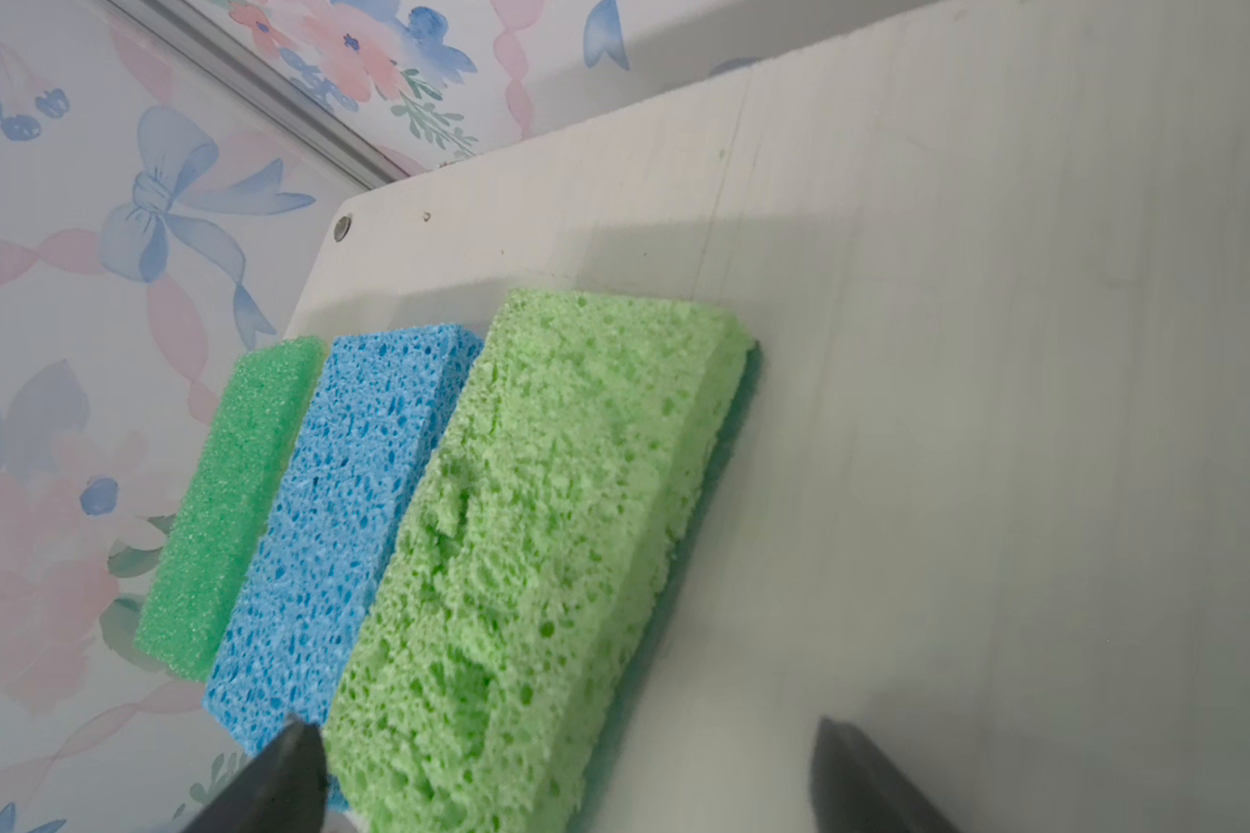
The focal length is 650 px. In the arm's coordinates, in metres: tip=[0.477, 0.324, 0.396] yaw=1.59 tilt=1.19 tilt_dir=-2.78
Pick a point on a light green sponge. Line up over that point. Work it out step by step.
Light green sponge: at (555, 499)
Going straight down, the gripper lands at: (676, 778)
Gap right in the image ≈ -0.011 m
Gap up in the image ≈ 0.047 m
Image right, in the arm's axes = (cos(yaw), sin(yaw)) = (cos(1.59), sin(1.59)) = (-0.019, 1.000)
Image up, in the arm's axes = (-sin(yaw), cos(yaw)) = (-1.000, -0.019)
Move = gap right * image right + gap up * image up = -0.011 * (-0.019, 1.000) + 0.047 * (-1.000, -0.019) = (-0.047, -0.012) m
Goal = tip + move = (0.477, 0.324) + (-0.047, -0.012) = (0.430, 0.312) m
Length of the move = sqrt((-0.047)^2 + (-0.012)^2) = 0.049 m
Already lined up (within 0.02 m)? 0.049 >= 0.02, so no
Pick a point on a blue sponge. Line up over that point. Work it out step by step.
Blue sponge: at (394, 378)
Going straight down, the gripper lands at: (676, 778)
Gap right in the image ≈ -0.078 m
Gap up in the image ≈ 0.107 m
Image right, in the arm's axes = (cos(yaw), sin(yaw)) = (cos(1.59), sin(1.59)) = (-0.019, 1.000)
Image up, in the arm's axes = (-sin(yaw), cos(yaw)) = (-1.000, -0.019)
Move = gap right * image right + gap up * image up = -0.078 * (-0.019, 1.000) + 0.107 * (-1.000, -0.019) = (-0.106, -0.080) m
Goal = tip + move = (0.477, 0.324) + (-0.106, -0.080) = (0.371, 0.244) m
Length of the move = sqrt((-0.106)^2 + (-0.080)^2) = 0.133 m
Already lined up (within 0.02 m)? 0.133 >= 0.02, so no
